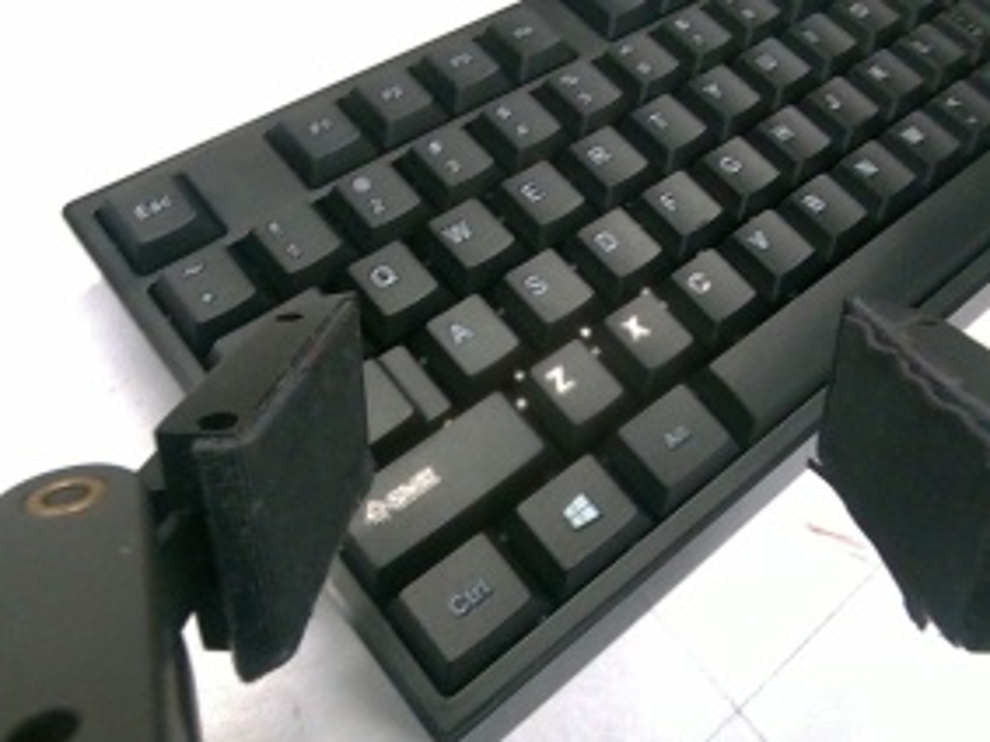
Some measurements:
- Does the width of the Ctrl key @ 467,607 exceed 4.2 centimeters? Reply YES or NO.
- NO.
